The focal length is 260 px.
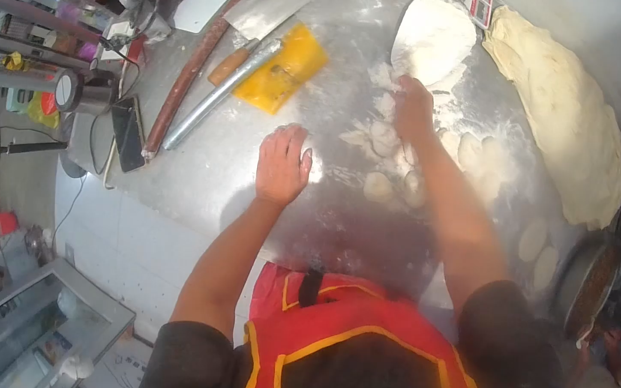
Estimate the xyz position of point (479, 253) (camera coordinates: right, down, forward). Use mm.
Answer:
(218, 82, 285)

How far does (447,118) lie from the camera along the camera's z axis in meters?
0.458

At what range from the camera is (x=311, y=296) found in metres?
0.397

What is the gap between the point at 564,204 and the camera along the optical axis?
46.6 cm

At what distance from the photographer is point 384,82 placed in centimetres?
44.3

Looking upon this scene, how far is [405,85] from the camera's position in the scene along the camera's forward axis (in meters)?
0.401

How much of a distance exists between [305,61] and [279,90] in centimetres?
7.3

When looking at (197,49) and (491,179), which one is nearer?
(197,49)

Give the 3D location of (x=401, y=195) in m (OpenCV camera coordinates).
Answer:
(0.173, 0.005, 0.484)

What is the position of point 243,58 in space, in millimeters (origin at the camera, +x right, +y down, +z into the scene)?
(-124, -237, 412)

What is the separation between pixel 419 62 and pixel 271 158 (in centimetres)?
32.4

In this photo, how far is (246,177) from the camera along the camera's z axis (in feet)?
1.611

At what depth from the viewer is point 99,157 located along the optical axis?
0.457 m

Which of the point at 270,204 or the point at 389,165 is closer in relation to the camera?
the point at 270,204

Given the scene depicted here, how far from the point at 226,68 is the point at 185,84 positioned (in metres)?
0.091

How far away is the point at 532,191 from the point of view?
0.475 meters

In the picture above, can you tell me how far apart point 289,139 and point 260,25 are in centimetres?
22.8

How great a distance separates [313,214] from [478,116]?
402mm

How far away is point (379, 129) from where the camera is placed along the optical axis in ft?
1.435

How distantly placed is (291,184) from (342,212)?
120mm
